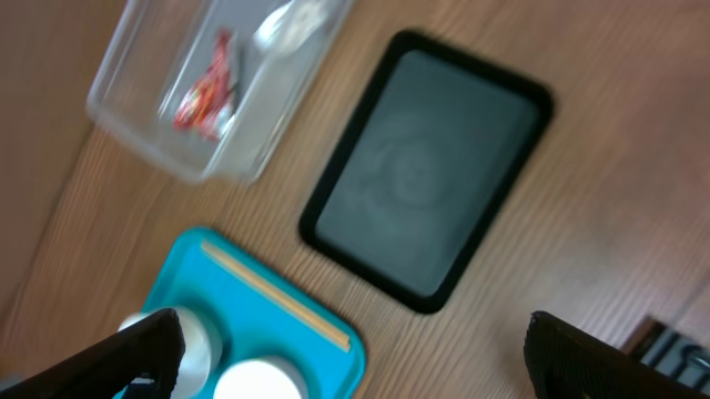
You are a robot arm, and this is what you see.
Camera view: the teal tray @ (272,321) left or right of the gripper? Left
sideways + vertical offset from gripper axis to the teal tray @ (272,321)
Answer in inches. 4.2 inches to the left, then 10.7 inches down
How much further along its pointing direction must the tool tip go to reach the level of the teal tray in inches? 11.4 inches
